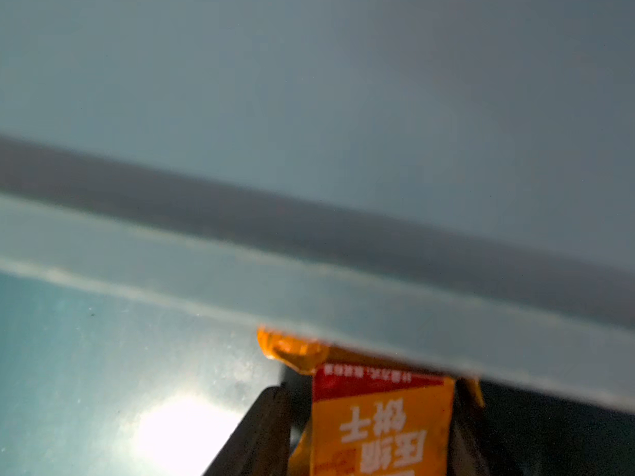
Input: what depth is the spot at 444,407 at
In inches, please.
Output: Depth: 3.2 inches.
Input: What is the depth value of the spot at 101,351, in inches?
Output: Around 4.5 inches.
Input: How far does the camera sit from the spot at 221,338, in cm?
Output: Maybe 10.9 centimeters.
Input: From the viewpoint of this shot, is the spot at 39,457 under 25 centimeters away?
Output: Yes
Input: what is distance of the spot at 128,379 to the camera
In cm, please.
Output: The camera is 11.3 centimeters from the spot at 128,379.
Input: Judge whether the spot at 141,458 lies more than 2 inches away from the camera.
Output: Yes
